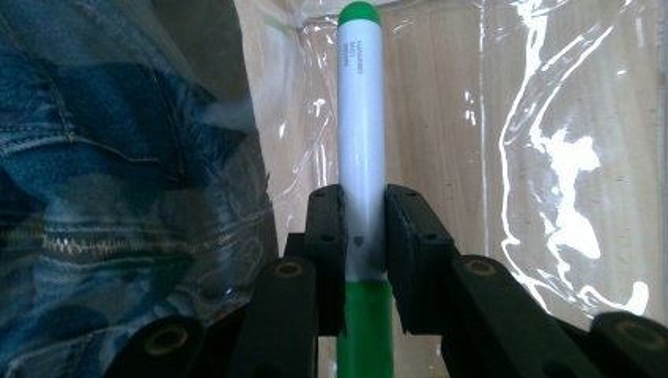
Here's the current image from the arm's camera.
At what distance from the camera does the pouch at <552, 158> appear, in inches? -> 8
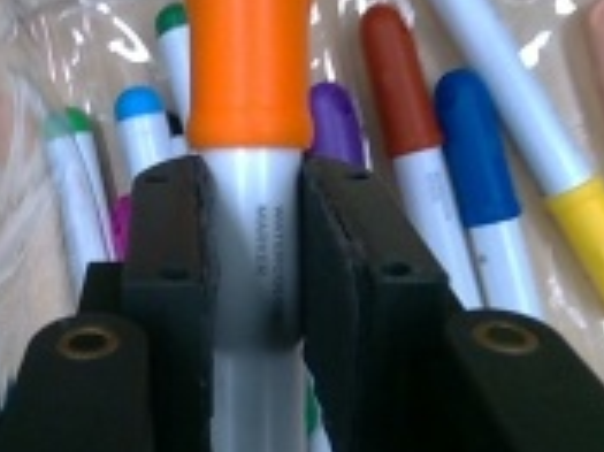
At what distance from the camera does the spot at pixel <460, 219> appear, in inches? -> 9
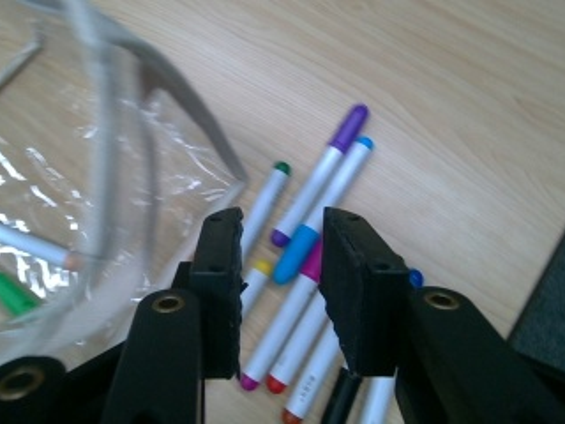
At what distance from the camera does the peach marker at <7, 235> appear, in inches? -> 11
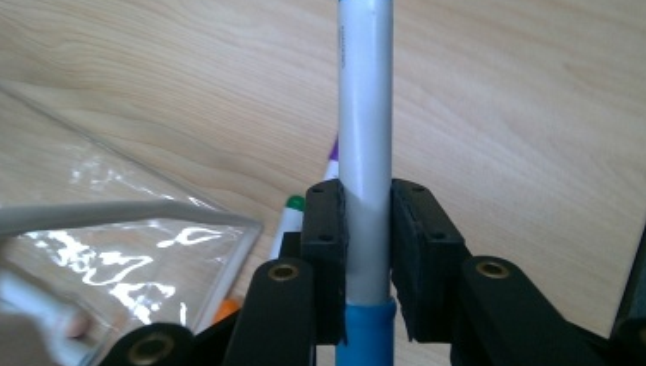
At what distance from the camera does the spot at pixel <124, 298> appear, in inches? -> 10
